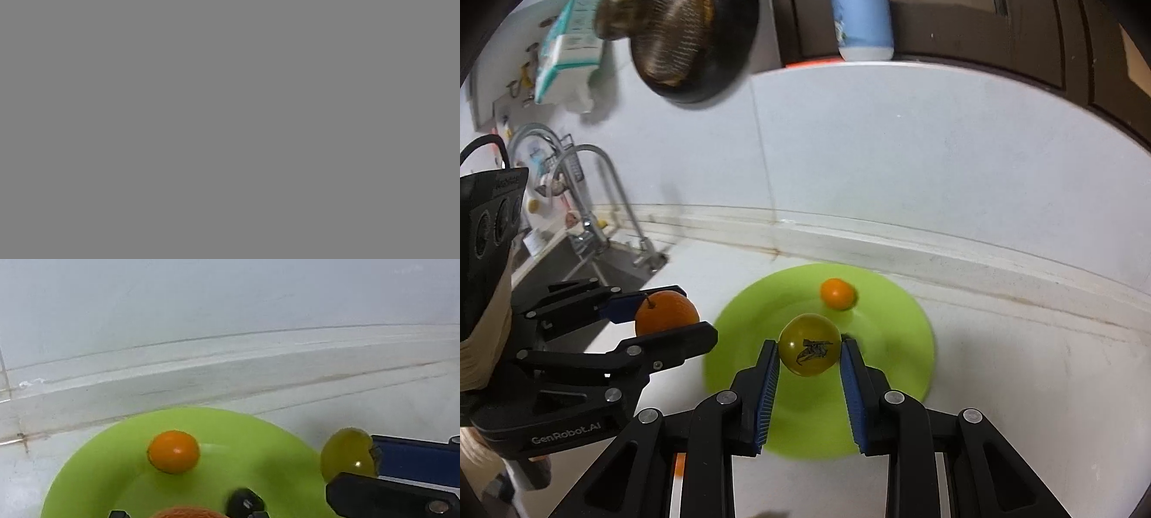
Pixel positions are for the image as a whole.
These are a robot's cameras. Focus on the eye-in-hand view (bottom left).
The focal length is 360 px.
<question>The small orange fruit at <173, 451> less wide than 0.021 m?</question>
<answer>Nope.</answer>
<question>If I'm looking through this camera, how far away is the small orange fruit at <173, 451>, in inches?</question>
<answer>10 in.</answer>
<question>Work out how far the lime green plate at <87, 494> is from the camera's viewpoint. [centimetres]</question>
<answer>24 cm.</answer>
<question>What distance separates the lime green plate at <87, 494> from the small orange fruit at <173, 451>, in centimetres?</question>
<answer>7 cm.</answer>
